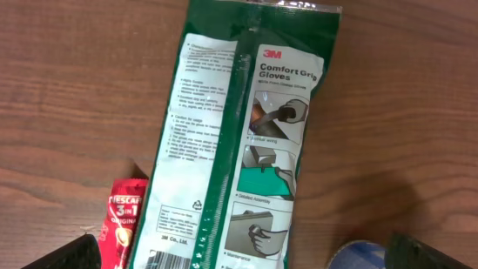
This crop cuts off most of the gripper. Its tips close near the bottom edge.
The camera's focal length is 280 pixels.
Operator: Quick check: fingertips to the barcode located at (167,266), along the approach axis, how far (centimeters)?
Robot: 10.1 centimeters.
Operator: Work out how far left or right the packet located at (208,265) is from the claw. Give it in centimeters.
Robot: 2.4 centimeters left.
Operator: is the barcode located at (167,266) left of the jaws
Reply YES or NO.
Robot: YES.
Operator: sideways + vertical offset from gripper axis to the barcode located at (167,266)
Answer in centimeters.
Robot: 5.8 centimeters left, then 10.9 centimeters down.
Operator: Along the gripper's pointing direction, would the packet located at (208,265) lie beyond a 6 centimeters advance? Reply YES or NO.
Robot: YES.
